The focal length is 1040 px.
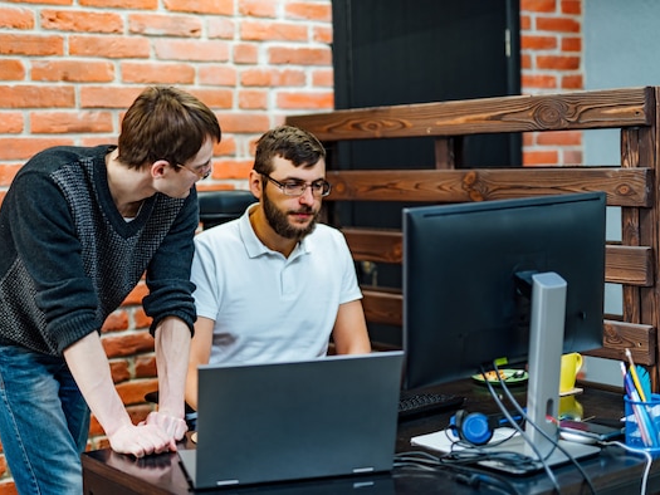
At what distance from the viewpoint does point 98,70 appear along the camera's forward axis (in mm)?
3266

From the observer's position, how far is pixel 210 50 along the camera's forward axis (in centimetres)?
349

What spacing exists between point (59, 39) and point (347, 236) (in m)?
1.16

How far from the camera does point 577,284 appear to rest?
2.01 meters

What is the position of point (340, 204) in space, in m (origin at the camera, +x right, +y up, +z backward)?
(0.04, 0.16, -3.88)

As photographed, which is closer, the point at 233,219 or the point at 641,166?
the point at 641,166

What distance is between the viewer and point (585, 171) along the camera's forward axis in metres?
2.72

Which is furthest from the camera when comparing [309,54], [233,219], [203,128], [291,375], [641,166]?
[309,54]

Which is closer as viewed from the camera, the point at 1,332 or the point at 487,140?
the point at 1,332

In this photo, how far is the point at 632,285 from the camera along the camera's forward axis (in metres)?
2.64

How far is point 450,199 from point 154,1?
3.78 feet

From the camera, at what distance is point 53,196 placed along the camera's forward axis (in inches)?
84.9

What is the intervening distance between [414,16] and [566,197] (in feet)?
6.90

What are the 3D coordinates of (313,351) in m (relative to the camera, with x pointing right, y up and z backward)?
(-0.04, -0.27, -2.70)

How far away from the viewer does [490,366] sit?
194 cm

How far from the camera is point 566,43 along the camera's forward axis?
169 inches

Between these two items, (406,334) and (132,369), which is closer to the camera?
(406,334)

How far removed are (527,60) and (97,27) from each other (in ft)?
5.91

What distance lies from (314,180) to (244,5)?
117 cm

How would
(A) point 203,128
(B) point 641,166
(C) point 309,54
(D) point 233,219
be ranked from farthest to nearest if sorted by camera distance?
(C) point 309,54
(D) point 233,219
(B) point 641,166
(A) point 203,128

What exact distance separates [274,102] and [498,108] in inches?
38.7

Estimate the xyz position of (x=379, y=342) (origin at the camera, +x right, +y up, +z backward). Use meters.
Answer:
(0.18, -0.35, -3.86)

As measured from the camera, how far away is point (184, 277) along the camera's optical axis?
95.3 inches
